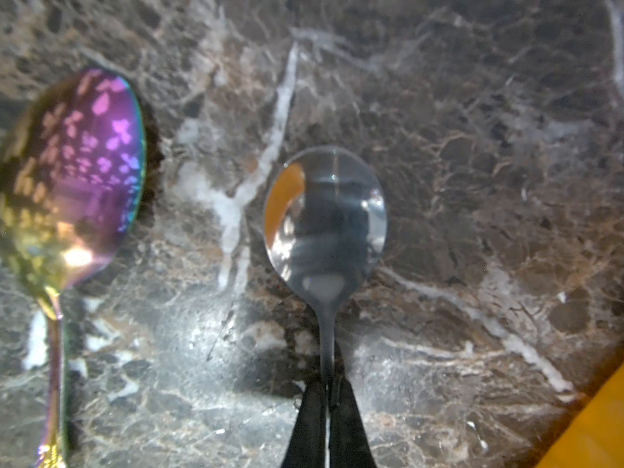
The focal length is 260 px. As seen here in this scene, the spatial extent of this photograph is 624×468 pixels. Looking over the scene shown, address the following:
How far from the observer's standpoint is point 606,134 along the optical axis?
78 mm

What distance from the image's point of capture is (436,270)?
87mm

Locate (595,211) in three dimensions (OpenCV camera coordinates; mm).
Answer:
(94, -7, 83)

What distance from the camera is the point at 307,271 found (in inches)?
3.09

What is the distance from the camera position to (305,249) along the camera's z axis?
77 mm

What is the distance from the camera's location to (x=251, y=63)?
0.240ft

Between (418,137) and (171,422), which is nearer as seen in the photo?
(418,137)

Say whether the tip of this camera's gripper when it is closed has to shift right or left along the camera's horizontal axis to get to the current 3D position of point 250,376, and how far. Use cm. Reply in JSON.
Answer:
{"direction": "left", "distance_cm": 2.7}

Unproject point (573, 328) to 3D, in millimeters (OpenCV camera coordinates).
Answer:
(98, 33, 92)

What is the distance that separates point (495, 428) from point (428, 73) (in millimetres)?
127

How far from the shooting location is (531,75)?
2.91 inches

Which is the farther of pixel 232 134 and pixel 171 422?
pixel 171 422

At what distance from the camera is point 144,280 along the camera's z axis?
0.086 m

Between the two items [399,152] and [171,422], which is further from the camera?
[171,422]

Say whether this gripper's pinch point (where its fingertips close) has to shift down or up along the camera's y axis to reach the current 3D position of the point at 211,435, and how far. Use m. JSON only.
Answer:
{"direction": "down", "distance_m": 0.019}

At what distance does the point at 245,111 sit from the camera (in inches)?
2.98

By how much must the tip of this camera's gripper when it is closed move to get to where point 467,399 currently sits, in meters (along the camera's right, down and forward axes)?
(0.055, 0.008, 0.005)

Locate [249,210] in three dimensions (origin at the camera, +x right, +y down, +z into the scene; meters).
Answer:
(-0.019, -0.007, 0.082)

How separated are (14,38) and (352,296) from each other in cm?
11.3

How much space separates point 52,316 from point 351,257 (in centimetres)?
9.5

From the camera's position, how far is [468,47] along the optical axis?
0.073 m

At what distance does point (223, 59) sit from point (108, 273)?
70mm

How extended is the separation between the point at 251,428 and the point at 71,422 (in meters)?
0.064

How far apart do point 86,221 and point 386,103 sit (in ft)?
0.275

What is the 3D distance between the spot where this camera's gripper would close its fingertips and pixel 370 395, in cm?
1.8
